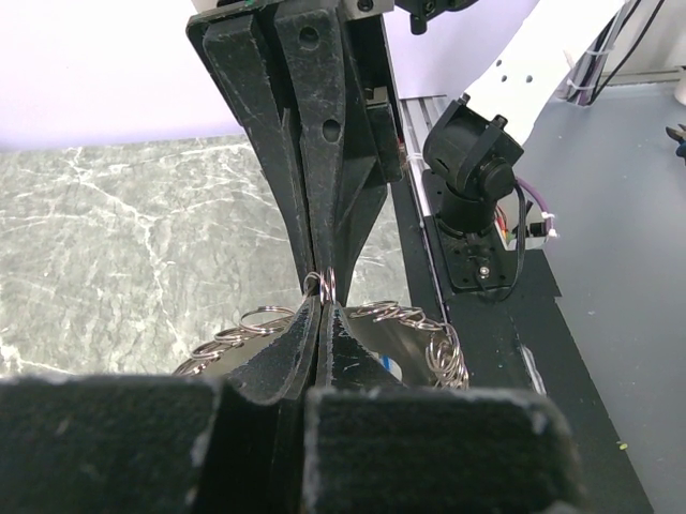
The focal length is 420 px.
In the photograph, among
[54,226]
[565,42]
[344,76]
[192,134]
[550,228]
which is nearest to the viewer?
[344,76]

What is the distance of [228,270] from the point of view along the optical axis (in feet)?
1.621

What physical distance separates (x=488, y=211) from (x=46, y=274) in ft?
1.733

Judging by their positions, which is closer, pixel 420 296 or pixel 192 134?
pixel 420 296

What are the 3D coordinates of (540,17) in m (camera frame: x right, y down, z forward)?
(0.174, -0.211, 0.361)

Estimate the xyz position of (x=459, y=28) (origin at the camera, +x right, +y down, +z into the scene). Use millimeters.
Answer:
(177, -347, 624)

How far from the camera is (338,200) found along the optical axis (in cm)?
17.4

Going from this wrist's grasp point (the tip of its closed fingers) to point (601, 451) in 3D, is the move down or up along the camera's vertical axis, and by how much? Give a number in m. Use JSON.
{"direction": "down", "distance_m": 0.141}

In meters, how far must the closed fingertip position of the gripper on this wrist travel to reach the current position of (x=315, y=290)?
0.023

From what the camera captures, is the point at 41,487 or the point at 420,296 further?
the point at 420,296

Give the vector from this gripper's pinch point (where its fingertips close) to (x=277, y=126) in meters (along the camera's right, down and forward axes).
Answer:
(-0.019, -0.069, 0.014)

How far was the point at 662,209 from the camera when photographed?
0.511 metres

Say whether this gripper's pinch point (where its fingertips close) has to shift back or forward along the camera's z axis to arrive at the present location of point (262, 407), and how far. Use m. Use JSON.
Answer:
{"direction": "back", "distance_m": 0.109}

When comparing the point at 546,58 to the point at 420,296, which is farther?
the point at 420,296

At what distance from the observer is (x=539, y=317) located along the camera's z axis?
42.6 centimetres

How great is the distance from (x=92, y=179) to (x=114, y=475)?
703 millimetres

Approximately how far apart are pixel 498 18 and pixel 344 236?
23.45 inches

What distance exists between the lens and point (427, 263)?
0.488m

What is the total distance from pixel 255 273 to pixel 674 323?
1.445ft

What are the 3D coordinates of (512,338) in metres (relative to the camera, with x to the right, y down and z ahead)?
(0.169, 0.078, 0.413)

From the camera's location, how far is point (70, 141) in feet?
2.367

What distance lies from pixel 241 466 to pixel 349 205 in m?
0.150

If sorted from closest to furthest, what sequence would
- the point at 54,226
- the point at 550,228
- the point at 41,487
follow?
the point at 41,487, the point at 550,228, the point at 54,226

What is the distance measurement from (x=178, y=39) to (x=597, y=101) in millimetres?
654

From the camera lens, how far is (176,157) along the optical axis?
0.642m

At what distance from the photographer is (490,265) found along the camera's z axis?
0.461 meters

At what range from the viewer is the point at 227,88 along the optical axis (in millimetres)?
159
